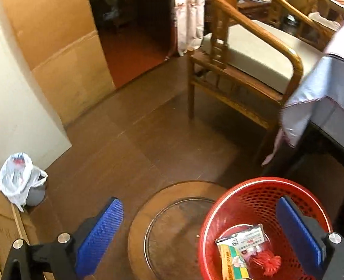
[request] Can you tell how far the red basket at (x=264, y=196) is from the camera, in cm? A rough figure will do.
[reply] Around 27 centimeters
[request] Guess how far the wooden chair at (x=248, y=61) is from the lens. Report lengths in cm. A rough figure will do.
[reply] Around 58 centimeters
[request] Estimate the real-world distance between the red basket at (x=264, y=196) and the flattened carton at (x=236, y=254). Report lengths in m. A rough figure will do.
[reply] Around 0.13 meters
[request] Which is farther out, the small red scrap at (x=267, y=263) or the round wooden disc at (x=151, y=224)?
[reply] The round wooden disc
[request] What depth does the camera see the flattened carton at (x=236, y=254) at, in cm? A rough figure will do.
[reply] Around 29 centimeters
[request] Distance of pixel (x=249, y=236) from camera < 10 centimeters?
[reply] No
